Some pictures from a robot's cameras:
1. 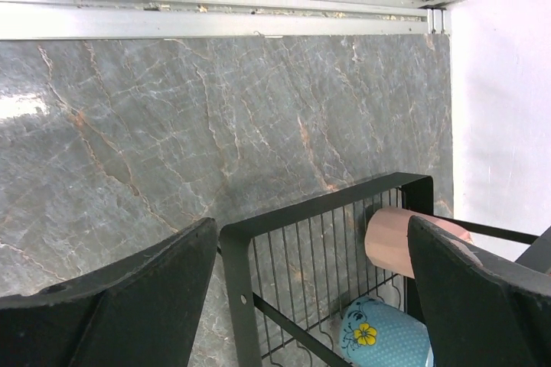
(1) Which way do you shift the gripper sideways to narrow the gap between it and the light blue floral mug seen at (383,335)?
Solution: right
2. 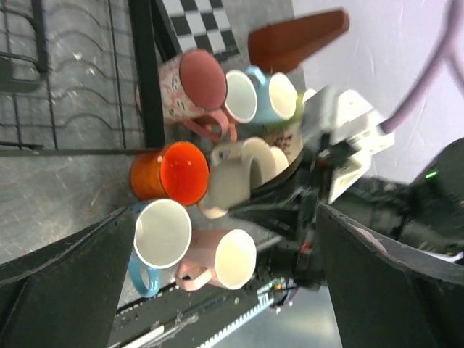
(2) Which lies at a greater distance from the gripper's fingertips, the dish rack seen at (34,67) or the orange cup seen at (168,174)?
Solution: dish rack
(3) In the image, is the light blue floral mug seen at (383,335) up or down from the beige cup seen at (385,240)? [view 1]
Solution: down
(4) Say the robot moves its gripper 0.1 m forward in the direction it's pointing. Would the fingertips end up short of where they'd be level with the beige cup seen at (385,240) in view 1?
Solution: Yes.
